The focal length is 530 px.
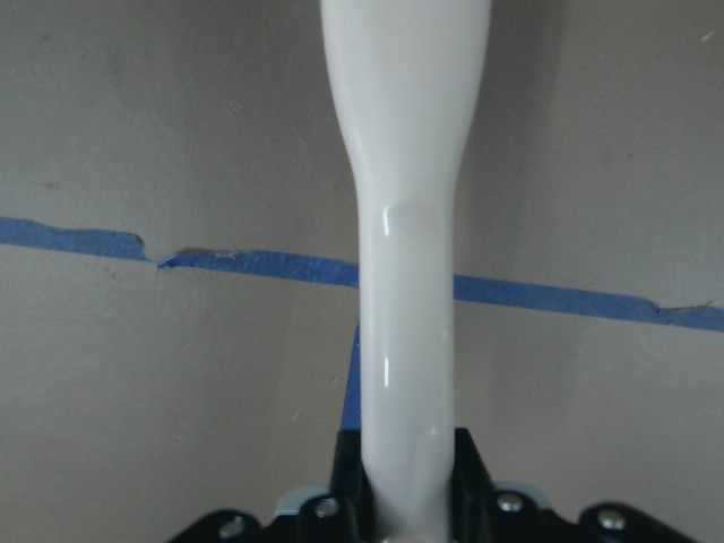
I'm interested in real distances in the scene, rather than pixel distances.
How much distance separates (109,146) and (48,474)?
0.145m

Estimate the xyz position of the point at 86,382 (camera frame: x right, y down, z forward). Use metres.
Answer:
(-0.109, 0.043, 0.207)

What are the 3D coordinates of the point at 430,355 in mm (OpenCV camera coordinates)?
(16, 19, 123)

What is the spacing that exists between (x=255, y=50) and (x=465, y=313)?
117mm

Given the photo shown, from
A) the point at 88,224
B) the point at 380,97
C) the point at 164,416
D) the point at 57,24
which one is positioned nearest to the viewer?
the point at 380,97

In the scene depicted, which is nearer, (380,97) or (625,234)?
(380,97)

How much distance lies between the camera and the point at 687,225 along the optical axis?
0.188 m

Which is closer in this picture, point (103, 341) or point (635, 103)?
point (635, 103)

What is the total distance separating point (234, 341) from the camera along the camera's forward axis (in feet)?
0.661

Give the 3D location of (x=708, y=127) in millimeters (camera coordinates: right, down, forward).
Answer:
(116, -49, 176)

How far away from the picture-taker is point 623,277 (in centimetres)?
19.5

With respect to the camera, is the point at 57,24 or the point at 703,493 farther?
the point at 703,493

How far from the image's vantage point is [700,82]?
171 mm

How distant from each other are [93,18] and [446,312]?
141 millimetres

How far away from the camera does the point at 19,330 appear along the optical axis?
0.198 meters

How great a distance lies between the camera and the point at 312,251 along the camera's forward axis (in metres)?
0.189

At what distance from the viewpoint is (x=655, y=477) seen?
0.748 feet

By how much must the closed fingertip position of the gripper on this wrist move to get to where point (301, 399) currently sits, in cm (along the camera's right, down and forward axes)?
(-3.7, -0.7, 5.1)

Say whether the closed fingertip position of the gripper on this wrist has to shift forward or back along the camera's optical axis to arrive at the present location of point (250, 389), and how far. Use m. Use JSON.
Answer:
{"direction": "forward", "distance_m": 0.049}

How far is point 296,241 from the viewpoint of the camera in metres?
0.188

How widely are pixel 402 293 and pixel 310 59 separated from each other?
0.295 feet

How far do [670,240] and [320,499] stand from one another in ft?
0.508

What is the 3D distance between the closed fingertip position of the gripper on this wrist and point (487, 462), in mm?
78

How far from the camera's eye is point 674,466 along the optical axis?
226 millimetres

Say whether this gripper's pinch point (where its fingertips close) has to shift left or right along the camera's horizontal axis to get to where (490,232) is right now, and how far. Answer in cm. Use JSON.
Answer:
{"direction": "right", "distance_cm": 3.3}

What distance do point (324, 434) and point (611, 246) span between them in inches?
5.27

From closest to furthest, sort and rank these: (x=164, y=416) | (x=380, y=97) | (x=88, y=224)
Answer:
1. (x=380, y=97)
2. (x=88, y=224)
3. (x=164, y=416)
